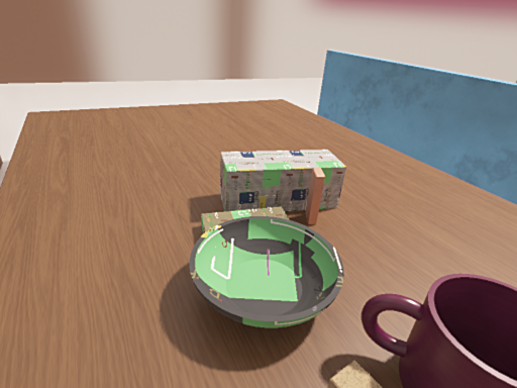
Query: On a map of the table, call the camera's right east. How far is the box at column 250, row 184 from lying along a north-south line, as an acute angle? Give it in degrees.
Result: 75
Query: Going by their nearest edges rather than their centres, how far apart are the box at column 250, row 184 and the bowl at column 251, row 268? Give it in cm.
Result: 5
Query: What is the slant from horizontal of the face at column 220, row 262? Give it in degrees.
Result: 40
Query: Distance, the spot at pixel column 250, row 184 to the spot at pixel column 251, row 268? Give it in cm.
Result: 10
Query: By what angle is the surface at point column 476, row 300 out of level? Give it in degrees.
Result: 90
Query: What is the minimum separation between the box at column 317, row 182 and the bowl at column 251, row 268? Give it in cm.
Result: 5
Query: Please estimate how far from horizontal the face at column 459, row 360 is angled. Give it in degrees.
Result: 90
